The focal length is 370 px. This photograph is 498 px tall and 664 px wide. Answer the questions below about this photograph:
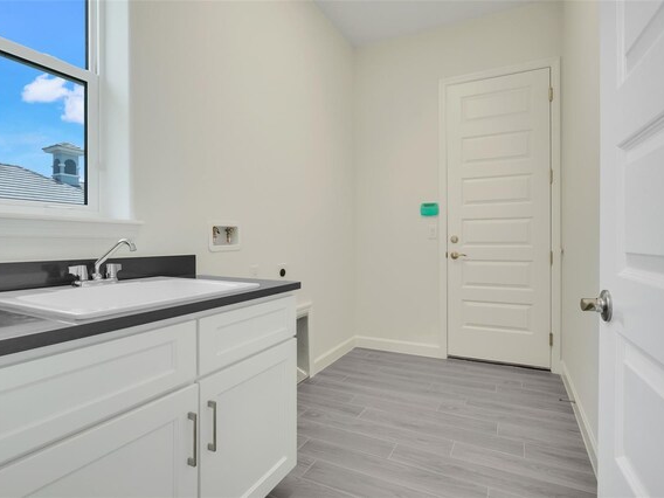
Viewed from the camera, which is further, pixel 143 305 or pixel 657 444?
pixel 143 305

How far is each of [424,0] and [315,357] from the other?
2.80m

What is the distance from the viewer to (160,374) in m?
0.94

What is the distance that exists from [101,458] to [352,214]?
278 centimetres

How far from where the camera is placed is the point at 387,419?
2036mm

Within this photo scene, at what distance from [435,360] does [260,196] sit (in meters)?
1.95

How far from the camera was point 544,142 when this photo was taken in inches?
106

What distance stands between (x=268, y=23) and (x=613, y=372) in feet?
8.01

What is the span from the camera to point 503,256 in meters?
2.84

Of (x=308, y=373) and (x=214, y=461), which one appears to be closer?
(x=214, y=461)

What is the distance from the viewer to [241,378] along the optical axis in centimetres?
119

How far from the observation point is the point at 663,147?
1.84 ft

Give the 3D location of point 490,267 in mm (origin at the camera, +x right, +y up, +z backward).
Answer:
(1267, -145, -2883)

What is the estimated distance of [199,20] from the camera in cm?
179

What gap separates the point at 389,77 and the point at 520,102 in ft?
3.71

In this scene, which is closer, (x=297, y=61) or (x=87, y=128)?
(x=87, y=128)

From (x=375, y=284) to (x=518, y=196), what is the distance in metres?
1.39

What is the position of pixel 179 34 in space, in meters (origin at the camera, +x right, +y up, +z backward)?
(-0.70, 0.98, -1.70)

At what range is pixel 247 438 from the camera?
121 cm

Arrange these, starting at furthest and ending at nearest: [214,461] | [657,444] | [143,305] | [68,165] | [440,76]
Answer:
1. [440,76]
2. [68,165]
3. [214,461]
4. [143,305]
5. [657,444]

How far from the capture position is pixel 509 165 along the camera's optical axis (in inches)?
110

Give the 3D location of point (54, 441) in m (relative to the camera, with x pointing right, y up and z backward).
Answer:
(-0.54, -0.38, -0.73)

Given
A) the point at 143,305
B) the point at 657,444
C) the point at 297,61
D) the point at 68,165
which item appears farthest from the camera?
the point at 297,61
